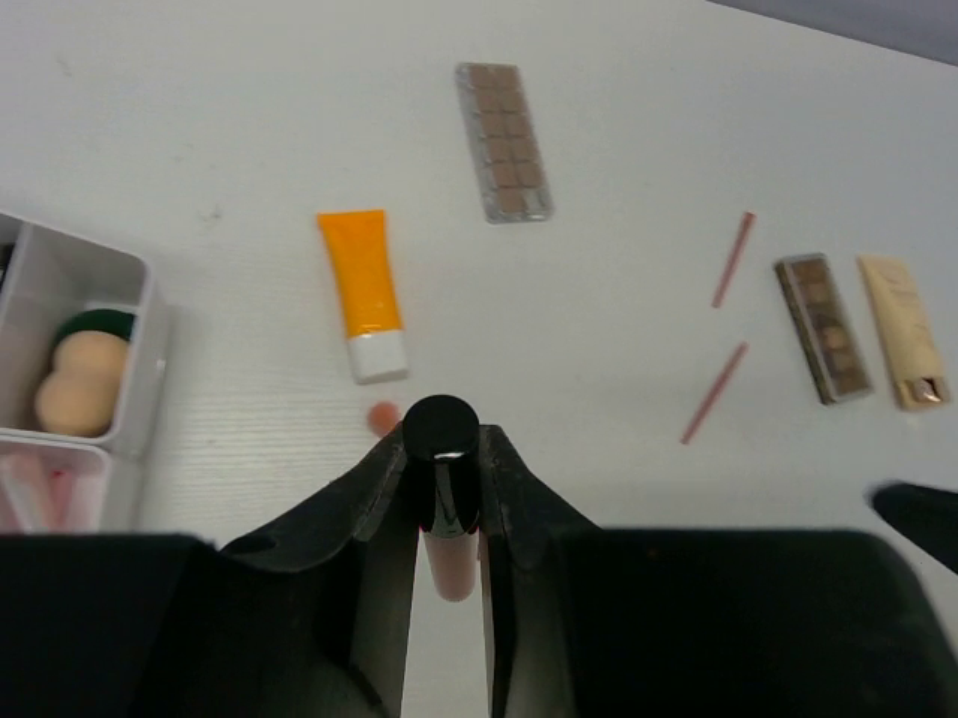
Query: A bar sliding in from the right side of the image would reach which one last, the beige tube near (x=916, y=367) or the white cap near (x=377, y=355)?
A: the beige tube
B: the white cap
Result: B
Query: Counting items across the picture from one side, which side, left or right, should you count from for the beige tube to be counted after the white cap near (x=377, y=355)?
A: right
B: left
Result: B
